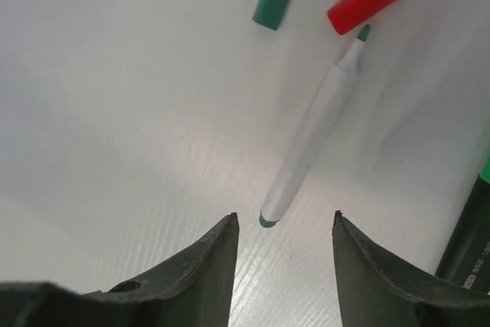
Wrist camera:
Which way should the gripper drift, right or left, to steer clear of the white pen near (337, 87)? left
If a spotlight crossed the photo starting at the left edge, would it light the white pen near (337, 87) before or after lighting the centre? after
